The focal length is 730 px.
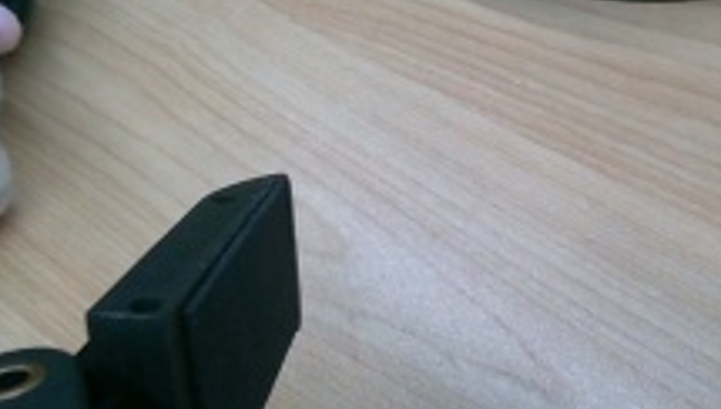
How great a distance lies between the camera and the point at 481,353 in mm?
130

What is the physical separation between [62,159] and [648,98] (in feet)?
0.43

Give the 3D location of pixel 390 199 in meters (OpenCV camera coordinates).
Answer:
(0.007, -0.001, 0.152)

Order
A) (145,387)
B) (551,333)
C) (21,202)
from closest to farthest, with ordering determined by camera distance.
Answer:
(145,387) → (551,333) → (21,202)

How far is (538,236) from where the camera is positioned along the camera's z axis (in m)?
0.14

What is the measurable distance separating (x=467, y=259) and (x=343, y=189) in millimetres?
31

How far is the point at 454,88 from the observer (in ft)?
0.56

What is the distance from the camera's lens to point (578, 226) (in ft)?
0.48

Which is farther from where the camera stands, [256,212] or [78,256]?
[78,256]

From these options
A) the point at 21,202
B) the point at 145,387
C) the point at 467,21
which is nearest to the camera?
the point at 145,387

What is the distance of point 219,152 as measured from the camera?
6.39 inches

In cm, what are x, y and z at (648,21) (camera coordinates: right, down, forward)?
(7.5, -4.8, 18.1)

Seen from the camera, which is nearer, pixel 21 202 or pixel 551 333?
pixel 551 333

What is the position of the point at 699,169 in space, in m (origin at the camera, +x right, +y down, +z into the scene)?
(0.075, -0.008, 0.152)

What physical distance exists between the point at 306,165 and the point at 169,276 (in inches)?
3.39

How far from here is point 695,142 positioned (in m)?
0.16

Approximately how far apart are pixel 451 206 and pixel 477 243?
0.034 feet

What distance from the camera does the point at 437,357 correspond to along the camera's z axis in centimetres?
13.1

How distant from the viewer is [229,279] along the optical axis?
0.08 m

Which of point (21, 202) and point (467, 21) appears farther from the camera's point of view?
point (467, 21)

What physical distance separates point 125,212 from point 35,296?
22mm

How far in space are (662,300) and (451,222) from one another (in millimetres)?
44

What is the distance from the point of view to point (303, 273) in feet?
0.47
